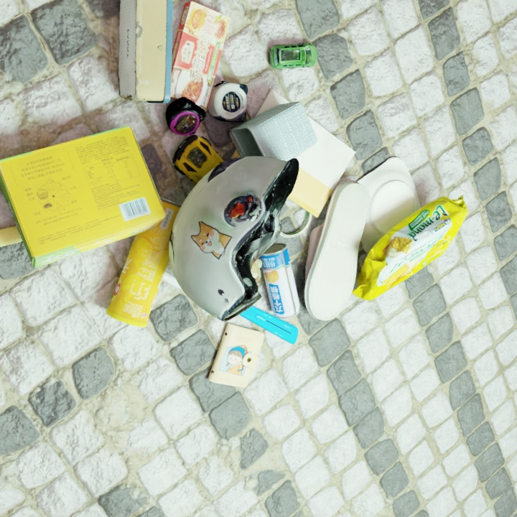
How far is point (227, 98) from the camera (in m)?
1.09
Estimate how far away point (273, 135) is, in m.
1.07
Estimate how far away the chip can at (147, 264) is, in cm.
108.8
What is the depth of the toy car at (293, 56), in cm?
114.7
